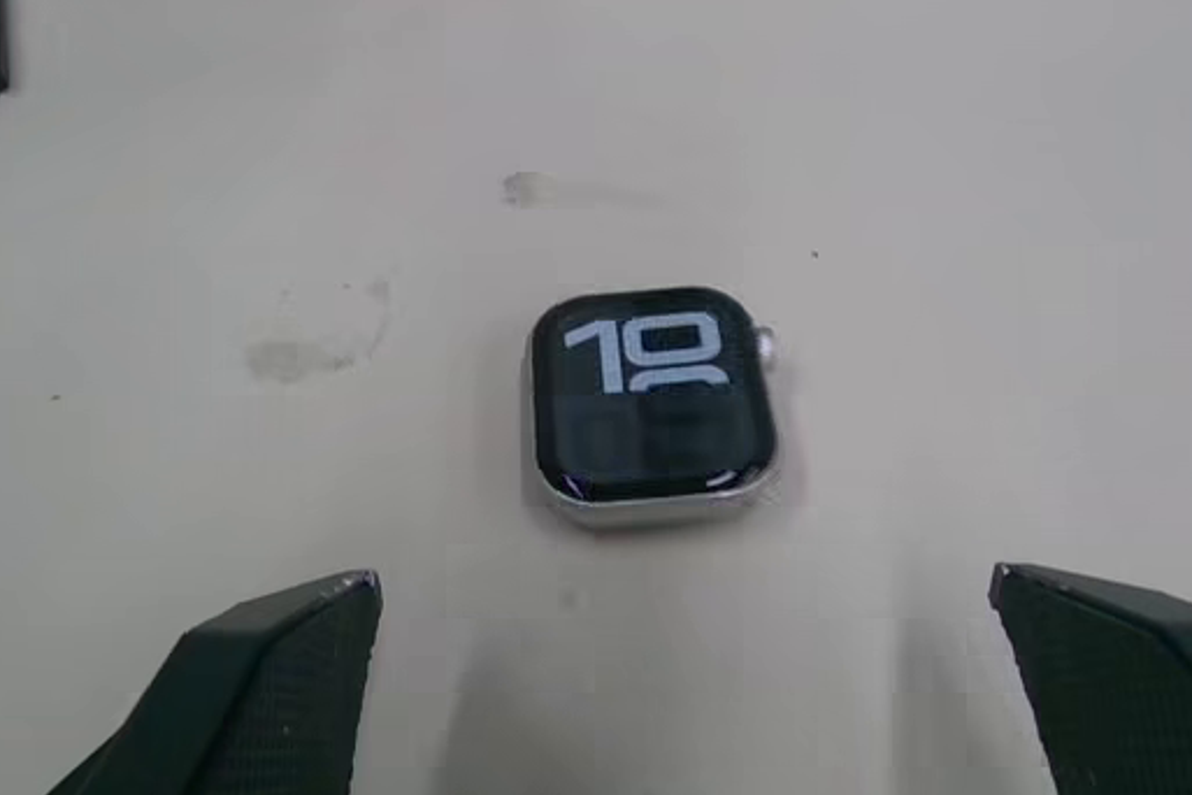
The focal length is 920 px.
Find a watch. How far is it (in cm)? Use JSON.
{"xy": [649, 403], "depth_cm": 13.3}
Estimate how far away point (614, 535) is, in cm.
13.8
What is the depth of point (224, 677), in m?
0.07
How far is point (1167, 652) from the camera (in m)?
0.07
